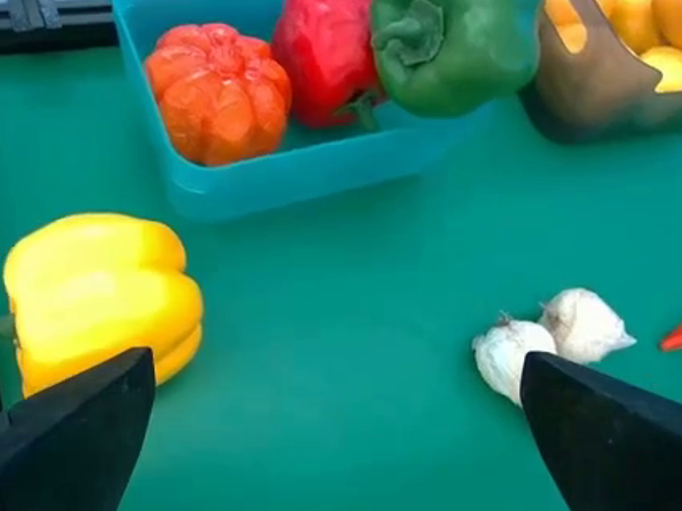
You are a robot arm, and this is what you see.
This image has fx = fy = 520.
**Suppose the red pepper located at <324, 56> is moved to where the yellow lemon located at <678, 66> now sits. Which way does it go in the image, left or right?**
Right

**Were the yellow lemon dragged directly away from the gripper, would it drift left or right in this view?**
Right

